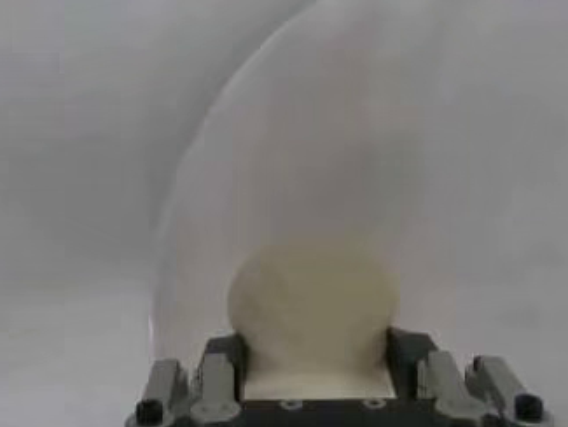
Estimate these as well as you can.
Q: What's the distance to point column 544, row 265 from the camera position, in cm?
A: 25.9 cm, roughly.
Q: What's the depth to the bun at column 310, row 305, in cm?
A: Looks like 22.2 cm.
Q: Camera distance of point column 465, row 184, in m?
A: Roughly 0.254 m.
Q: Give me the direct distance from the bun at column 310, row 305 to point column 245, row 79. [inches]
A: Around 3.6 in, point to point.
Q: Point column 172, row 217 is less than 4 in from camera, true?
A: No
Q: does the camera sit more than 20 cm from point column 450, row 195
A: Yes
